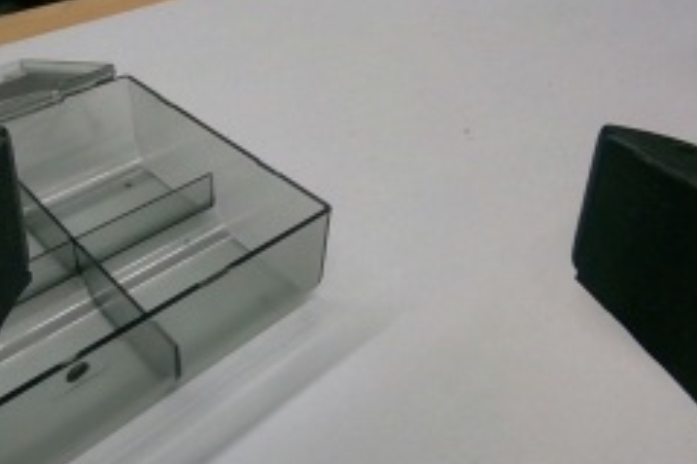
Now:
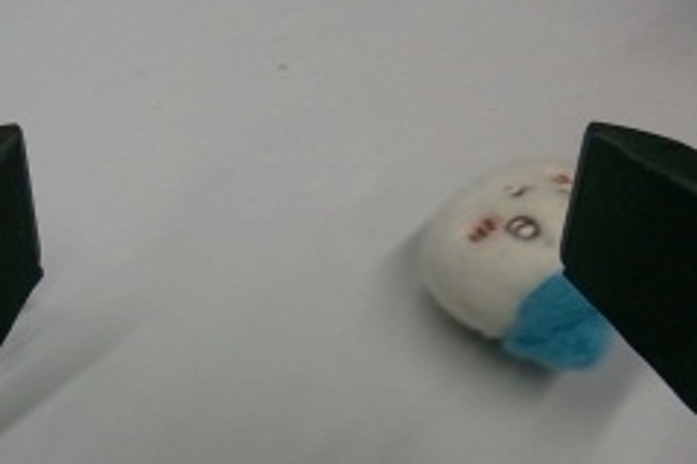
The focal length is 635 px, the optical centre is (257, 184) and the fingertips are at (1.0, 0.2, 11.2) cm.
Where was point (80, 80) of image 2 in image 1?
[305, 136]
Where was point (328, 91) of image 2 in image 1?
[508, 150]
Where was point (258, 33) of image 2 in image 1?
[440, 105]
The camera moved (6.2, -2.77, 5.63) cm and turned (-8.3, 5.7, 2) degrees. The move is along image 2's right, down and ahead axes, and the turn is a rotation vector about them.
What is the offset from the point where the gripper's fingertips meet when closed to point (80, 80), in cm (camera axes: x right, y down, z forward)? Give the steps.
In image 1: (305, 136)
Lens distortion: small
Corrected for the turn = (305, 136) rotated by (8.3, -5.7, -2) degrees = (239, 41)
Shift in x = 239 − 80 = 159 px
Pixels from centre = 239 − 257 = -18 px
Depth = (focal length × move right − pixels from centre × move ahead) / shift = (635 × 6.2 − (-18) × 5.63) / 159 = (3937 − (-101.34)) / 159 = 4038.34 / 159 = 25.4 cm
Right of the camera = (x − centre x) × depth / focal length = (80 − 257) × 25.4 / 635 = -7.1 cm
Down from the camera = (y − centre y) × depth / focal length = (80 − 184) × 25.4 / 635 = -4.2 cm
From the fingertips = (right, down, depth) − fingertips = (-7.1, -4.2, 25.4) − (1.0, 0.2, 11.2) = (-8.1, -4.4, 14.2) cm
Would closing now pinch that exact spot? no
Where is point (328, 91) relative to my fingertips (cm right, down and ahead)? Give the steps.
In image 1: (508, 150)
Lens distortion: small
Corrected for the turn = (508, 150) rotated by (8.3, -5.7, -2) degrees = (439, 51)
Shift in x = 439 − 328 = 111 px
Pixels from centre = 439 − 257 = 182 px
Depth = (focal length × move right − pixels from centre × move ahead) / shift = (635 × 6.2 − 182 × 5.63) / 111 = (3937 − 1024.66) / 111 = 2912.34 / 111 = 26.2 cm
Right of the camera = (x − centre x) × depth / focal length = (328 − 257) × 26.2 / 635 = 2.9 cm
Down from the camera = (y − centre y) × depth / focal length = (91 − 184) × 26.2 / 635 = -3.8 cm
From the fingertips = (right, down, depth) − fingertips = (2.9, -3.8, 26.2) − (1.0, 0.2, 11.2) = (1.9, -4.0, 15.0) cm
Would closing now pinch that exact spot? no
